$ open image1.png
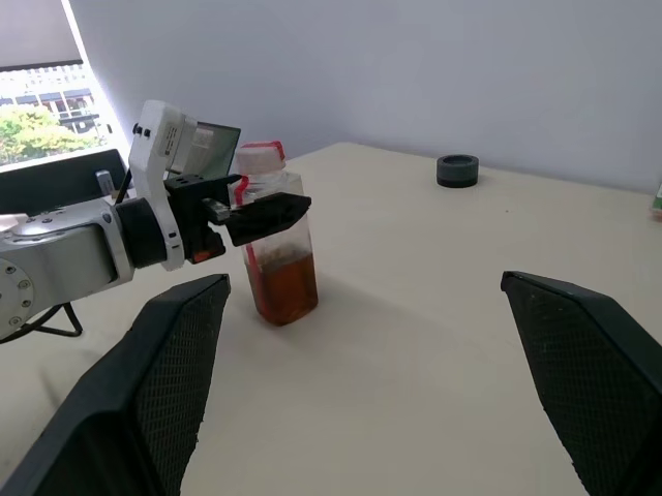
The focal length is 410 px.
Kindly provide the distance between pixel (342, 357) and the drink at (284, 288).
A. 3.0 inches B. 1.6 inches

A. 3.0 inches

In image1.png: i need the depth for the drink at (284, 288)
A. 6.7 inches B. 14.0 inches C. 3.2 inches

B. 14.0 inches

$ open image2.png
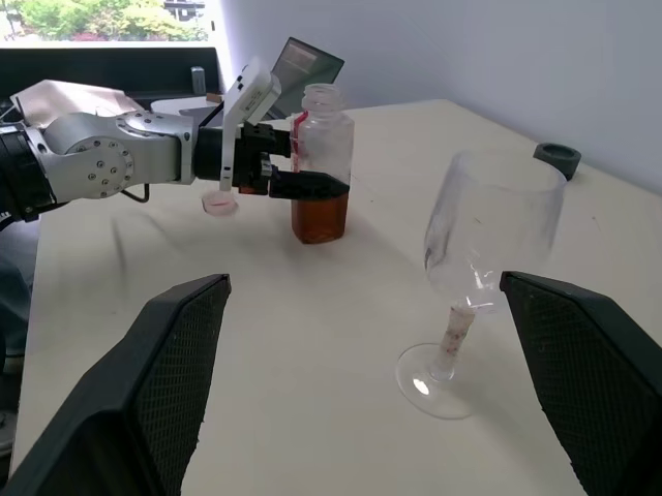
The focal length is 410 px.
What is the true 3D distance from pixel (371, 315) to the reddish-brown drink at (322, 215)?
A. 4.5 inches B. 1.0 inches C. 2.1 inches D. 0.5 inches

A. 4.5 inches

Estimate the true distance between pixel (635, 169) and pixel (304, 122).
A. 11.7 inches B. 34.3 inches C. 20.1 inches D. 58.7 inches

C. 20.1 inches

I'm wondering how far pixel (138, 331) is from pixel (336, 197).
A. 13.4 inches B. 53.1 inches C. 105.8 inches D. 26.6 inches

A. 13.4 inches

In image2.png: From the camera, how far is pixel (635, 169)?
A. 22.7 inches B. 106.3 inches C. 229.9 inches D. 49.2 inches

A. 22.7 inches

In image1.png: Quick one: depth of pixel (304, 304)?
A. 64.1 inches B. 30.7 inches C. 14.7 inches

C. 14.7 inches

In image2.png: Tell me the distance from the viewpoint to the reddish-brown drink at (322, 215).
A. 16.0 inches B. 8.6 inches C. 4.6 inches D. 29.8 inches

A. 16.0 inches

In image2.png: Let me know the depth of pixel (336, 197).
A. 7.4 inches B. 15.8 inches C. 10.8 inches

B. 15.8 inches

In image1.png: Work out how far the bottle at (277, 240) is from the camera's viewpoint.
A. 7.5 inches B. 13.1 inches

B. 13.1 inches

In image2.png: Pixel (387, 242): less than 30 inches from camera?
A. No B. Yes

B. Yes

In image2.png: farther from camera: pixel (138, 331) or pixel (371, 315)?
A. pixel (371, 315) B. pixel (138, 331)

A. pixel (371, 315)

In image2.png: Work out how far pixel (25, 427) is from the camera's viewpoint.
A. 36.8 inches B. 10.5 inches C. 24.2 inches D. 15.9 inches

B. 10.5 inches

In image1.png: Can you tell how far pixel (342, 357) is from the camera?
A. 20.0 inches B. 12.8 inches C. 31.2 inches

B. 12.8 inches

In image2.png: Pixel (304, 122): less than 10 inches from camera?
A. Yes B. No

B. No

